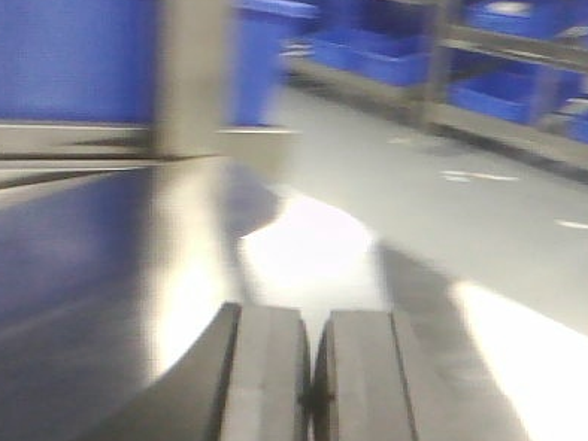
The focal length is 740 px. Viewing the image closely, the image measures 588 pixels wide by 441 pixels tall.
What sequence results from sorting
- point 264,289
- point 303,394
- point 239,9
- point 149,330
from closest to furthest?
point 303,394 < point 149,330 < point 264,289 < point 239,9

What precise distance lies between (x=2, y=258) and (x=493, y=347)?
1.099 feet

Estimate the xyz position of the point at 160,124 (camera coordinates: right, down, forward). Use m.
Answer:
(-0.133, -0.096, 0.732)

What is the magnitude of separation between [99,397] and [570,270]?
2052mm

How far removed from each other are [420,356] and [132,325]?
35.0cm

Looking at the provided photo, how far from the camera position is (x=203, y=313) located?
1.498ft

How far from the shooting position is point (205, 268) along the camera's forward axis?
1.696ft

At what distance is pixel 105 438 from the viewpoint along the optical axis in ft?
0.264

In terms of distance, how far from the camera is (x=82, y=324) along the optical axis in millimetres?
439

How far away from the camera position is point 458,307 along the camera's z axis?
1.601 ft

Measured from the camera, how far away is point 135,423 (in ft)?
0.274

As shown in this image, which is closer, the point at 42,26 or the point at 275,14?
the point at 42,26

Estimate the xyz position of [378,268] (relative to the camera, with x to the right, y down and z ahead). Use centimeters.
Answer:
(6.1, 3.5, 53.4)

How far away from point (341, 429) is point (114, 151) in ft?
2.230

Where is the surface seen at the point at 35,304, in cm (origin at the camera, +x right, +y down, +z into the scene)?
(-15.8, 5.1, 45.8)

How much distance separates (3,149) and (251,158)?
0.269m

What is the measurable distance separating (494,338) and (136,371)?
0.211 meters

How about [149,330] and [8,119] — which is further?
[8,119]

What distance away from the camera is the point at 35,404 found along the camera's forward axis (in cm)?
36.6

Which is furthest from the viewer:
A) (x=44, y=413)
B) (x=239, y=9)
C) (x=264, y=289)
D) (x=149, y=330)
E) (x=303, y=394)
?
(x=239, y=9)

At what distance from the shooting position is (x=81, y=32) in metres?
0.699

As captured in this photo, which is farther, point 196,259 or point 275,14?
point 275,14

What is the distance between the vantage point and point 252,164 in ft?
2.752
